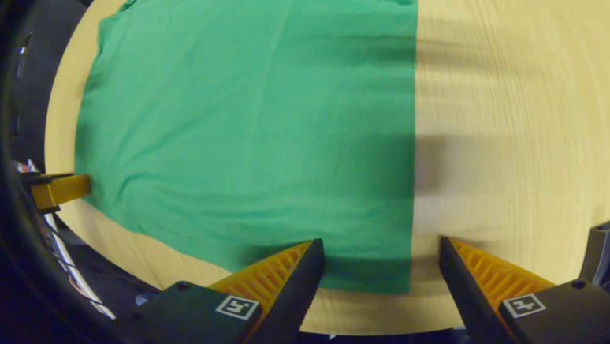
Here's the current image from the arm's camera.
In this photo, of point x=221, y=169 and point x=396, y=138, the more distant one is point x=221, y=169.
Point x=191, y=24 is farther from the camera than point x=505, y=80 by 0.058m.
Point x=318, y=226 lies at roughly 0.144m from the camera.
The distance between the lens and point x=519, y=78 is 0.106m.
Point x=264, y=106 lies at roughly 0.150m from the camera.
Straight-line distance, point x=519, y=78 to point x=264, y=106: 0.166m.
